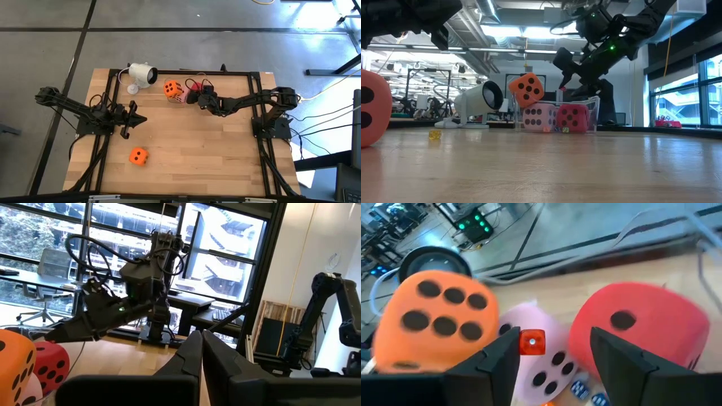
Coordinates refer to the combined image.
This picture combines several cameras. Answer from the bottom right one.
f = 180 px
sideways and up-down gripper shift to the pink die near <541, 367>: 0.9 centimetres to the left, 5.6 centimetres down
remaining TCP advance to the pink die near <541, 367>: 4.0 centimetres
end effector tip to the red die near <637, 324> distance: 5.8 centimetres
